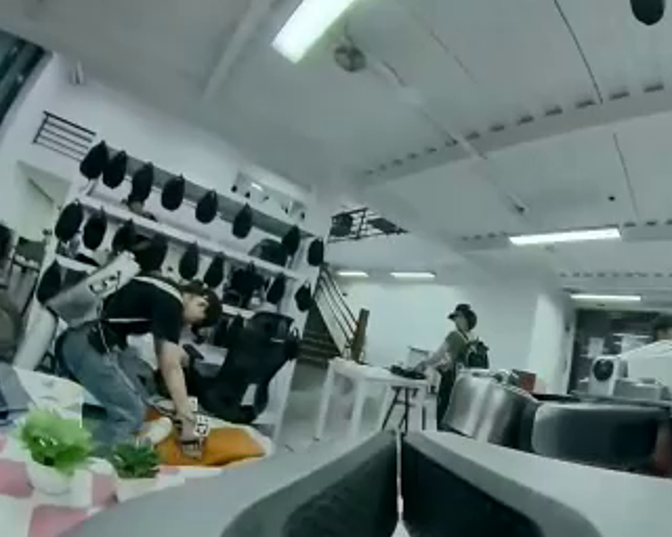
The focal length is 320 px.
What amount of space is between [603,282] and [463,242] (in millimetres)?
2314

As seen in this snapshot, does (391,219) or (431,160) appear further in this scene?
(391,219)

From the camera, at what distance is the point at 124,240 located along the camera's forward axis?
6.565 feet

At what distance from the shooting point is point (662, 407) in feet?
0.369

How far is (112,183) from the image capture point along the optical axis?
1963mm

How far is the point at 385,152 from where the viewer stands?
310.7 cm

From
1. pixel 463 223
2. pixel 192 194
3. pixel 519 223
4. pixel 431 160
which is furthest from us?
pixel 463 223

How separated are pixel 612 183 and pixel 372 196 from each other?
2646 mm

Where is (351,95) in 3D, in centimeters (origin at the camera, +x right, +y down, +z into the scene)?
(9.5, -142.1, 242.9)

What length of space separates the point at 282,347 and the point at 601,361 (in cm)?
201.1

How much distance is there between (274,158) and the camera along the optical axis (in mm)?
3280

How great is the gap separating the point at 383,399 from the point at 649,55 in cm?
366.4

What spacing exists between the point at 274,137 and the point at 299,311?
182.6cm

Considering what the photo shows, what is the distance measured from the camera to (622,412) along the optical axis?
0.364ft

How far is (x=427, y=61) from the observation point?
6.070 feet

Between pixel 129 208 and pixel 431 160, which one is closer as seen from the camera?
pixel 129 208

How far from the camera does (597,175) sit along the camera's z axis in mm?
2210

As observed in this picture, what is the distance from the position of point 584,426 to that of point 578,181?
3.266 meters

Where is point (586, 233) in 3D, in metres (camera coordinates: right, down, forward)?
(2.417, -0.363, 2.488)

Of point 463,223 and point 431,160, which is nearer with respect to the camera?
point 431,160

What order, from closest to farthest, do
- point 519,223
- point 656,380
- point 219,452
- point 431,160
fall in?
point 656,380 → point 219,452 → point 431,160 → point 519,223

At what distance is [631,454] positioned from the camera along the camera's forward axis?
10.5 centimetres

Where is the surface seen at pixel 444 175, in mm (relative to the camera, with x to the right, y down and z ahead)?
(1118, -1002, 3138)
